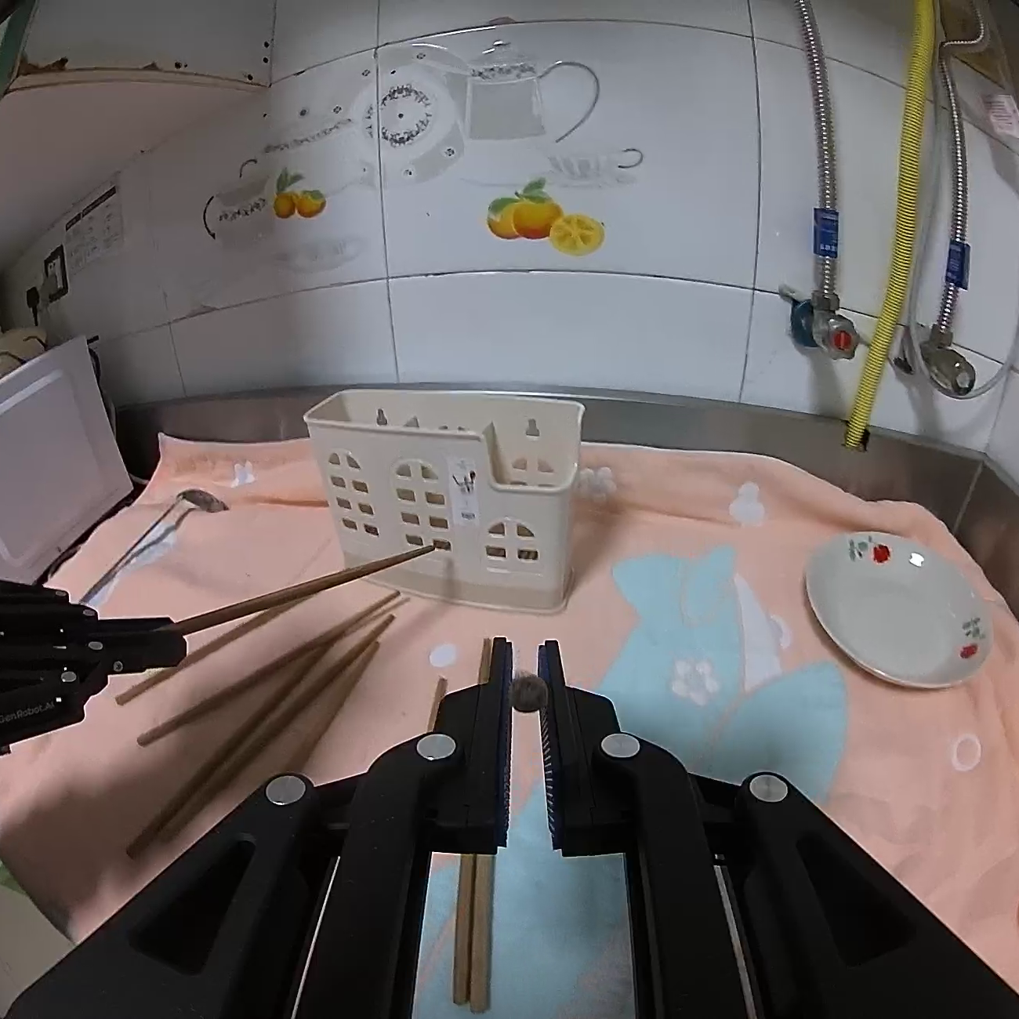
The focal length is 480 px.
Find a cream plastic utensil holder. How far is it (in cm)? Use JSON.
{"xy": [469, 476], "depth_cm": 29.8}
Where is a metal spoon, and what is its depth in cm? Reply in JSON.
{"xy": [199, 500], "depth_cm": 45.5}
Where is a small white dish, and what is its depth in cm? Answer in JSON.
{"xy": [892, 603], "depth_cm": 32.3}
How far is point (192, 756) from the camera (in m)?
0.241
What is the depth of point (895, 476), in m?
0.370
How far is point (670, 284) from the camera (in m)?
0.356
